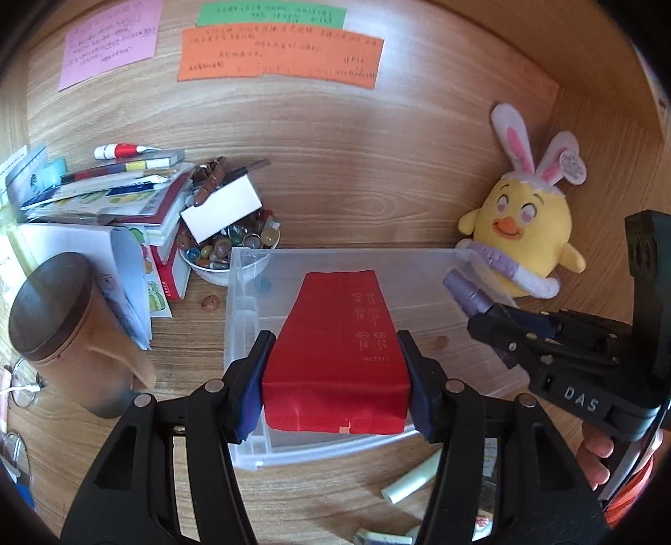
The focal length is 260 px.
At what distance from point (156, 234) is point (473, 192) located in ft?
1.378

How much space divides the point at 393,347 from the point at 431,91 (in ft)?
0.969

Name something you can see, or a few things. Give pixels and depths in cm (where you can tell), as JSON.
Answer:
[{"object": "flat red packet", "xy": [338, 356], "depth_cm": 9.6}, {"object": "clear plastic bin", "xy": [252, 445]}, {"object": "brown lidded mug", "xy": [71, 336]}]

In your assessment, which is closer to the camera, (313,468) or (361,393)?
(361,393)

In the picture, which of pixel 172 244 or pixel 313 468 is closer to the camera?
pixel 313 468

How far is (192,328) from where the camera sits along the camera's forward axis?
0.731 ft

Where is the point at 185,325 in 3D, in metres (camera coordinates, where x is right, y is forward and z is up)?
(-0.150, 0.223, -0.054)

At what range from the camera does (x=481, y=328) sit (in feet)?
0.488

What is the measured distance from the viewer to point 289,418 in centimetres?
8.4

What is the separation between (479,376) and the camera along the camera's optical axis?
0.748 ft

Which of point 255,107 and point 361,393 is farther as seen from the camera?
point 255,107

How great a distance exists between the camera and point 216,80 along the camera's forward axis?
0.186 meters

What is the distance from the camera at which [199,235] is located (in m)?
0.215

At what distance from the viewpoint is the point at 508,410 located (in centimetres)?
6.2

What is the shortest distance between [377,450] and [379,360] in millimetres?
133

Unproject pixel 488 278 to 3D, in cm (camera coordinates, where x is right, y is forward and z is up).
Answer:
(16.7, 24.5, -0.8)

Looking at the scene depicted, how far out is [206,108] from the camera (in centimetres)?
20.3

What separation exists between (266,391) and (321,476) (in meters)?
0.128
